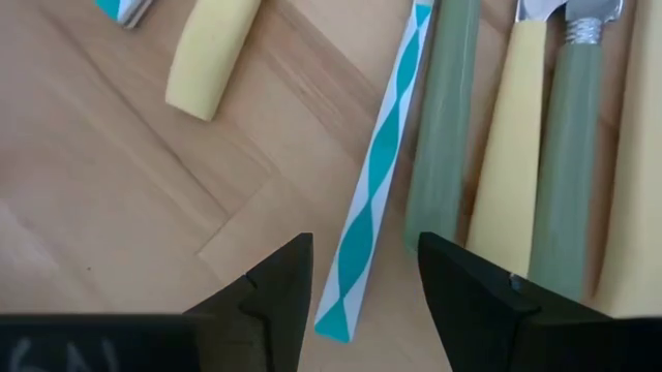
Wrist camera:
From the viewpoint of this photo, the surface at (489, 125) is 12 cm away.
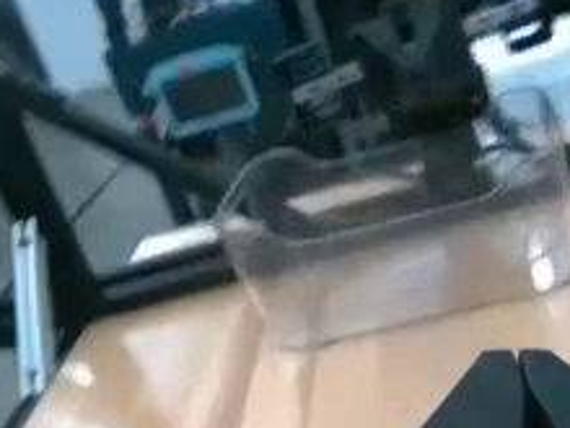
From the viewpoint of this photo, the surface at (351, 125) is 58 cm away.
